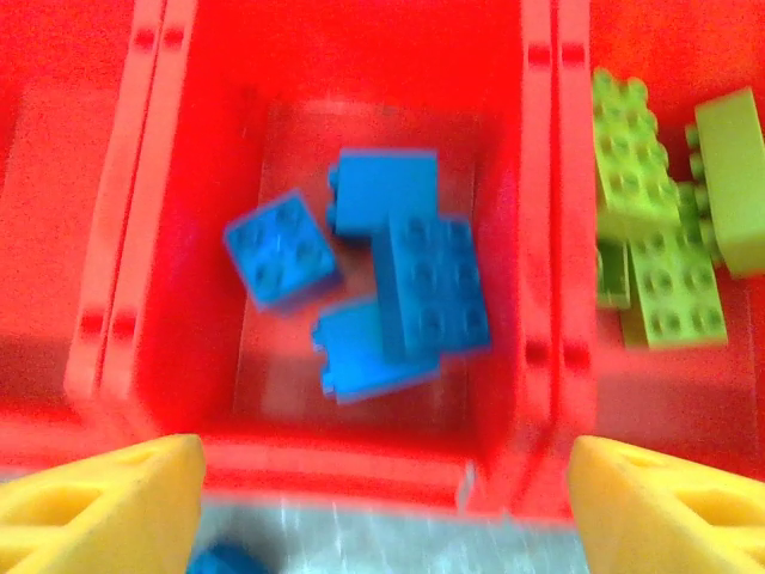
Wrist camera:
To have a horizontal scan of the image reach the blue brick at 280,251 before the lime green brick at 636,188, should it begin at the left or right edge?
left
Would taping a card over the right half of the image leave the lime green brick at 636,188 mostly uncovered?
no
